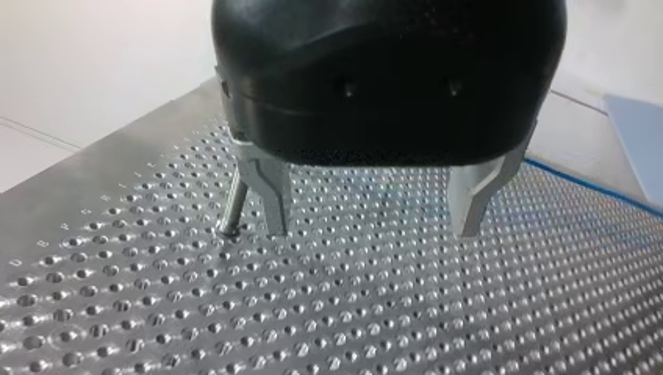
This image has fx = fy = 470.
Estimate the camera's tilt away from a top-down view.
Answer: 62°.
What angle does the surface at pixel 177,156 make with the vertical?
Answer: 90°.
